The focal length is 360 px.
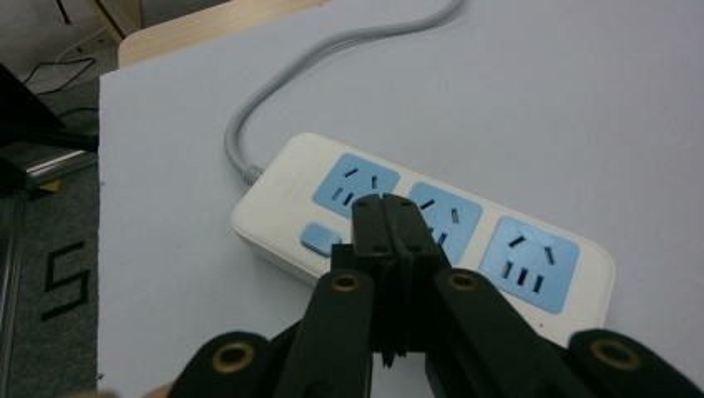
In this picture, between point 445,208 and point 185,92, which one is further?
point 185,92

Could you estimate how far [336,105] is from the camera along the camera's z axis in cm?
25.2

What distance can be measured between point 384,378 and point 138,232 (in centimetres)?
16.4

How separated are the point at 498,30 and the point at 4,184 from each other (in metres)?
1.41

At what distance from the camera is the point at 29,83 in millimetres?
1498

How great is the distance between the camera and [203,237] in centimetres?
20.8

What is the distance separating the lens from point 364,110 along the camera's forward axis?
0.25 meters

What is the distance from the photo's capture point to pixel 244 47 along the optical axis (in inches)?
11.79

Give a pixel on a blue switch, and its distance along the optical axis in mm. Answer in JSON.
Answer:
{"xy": [321, 239], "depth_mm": 165}

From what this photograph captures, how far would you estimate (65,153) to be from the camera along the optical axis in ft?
3.86

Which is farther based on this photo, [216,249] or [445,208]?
[216,249]

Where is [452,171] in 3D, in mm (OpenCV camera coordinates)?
(59, -16, 213)

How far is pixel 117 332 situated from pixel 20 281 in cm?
109.4

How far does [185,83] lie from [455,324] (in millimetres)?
290

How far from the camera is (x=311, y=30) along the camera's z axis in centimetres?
30.1

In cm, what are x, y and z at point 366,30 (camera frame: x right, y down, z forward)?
(1.1, -13.3, 28.3)

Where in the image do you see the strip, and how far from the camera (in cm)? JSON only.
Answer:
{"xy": [532, 257], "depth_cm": 15.0}

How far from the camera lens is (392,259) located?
8.2 cm
